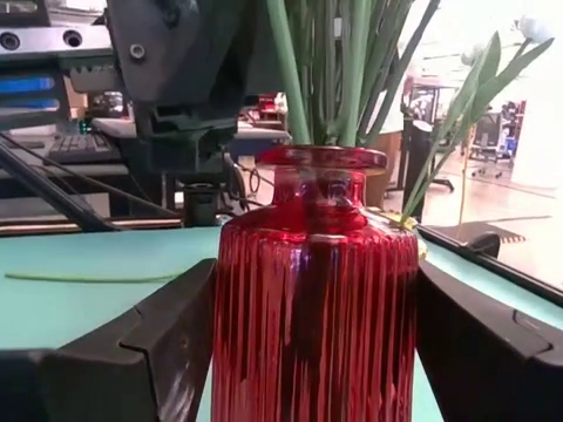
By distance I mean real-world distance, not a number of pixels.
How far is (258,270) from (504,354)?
50 mm

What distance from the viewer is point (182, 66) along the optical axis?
5.52 inches

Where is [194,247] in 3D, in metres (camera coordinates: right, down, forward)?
(-0.122, 0.052, 0.528)

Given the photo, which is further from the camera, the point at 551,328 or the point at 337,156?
the point at 337,156

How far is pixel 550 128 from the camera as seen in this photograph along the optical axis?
168.38 inches

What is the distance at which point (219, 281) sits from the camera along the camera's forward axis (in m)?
0.097

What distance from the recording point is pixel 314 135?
104mm

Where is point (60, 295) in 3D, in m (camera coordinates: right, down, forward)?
(-0.242, 0.093, 0.409)

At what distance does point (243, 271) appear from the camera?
89mm

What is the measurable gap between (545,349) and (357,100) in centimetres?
6.9

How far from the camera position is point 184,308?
2.97 inches

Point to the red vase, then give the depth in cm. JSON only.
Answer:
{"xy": [316, 305], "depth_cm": 8.2}

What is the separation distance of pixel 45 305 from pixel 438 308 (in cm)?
42.1

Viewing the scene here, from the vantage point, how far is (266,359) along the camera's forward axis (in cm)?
8.5

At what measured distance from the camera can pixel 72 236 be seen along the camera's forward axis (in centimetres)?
53.4

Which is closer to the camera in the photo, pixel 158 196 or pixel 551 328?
pixel 551 328

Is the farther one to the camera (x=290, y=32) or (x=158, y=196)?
(x=158, y=196)

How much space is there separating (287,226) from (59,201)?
514 millimetres
